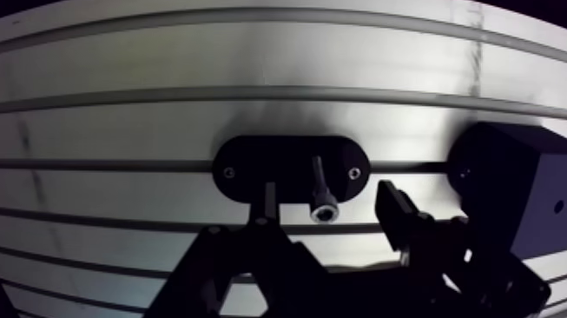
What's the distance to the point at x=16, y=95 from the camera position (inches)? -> around 8 inches
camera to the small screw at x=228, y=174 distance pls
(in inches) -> around 8 inches
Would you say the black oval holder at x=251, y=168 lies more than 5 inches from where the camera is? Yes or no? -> yes
